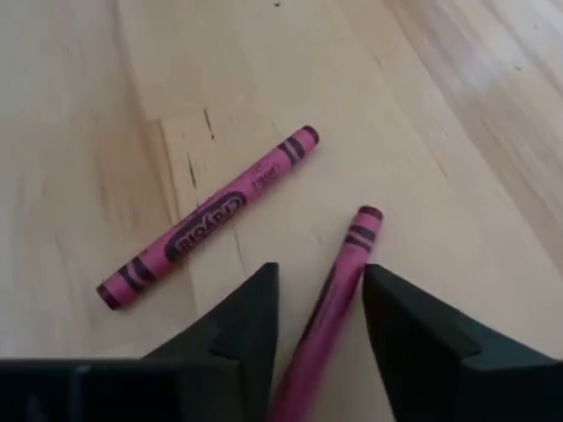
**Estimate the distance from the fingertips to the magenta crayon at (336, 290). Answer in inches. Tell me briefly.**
approx 0.3 inches

